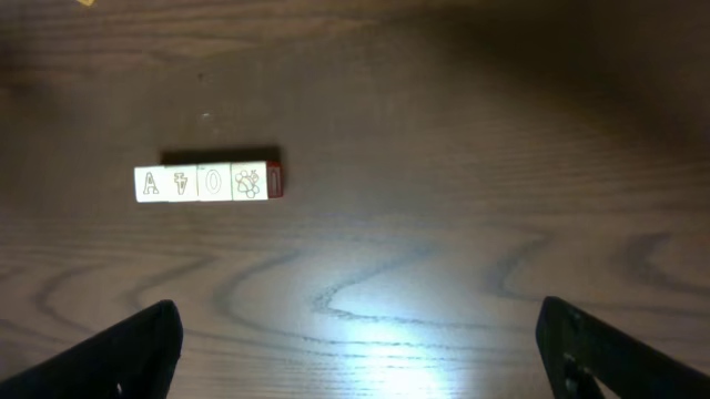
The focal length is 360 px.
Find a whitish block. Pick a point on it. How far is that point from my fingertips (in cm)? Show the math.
Where the fingertips would meet: at (351, 330), depth ≈ 9.5 cm
Whitish block: at (213, 172), depth ≈ 28.4 cm
Ahead = object depth - fingertip depth = 28.4 - 9.5 = 18.9 cm
Right of the fingertips ≈ -10.9 cm
Down from the fingertips ≈ -5.5 cm
Distance = √(ahead² + right² + down²) = √(18.9² + (-10.9)² + (-5.5)²) = 22.5 cm
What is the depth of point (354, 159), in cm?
29.1
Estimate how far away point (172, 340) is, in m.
0.091
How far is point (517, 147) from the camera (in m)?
0.265
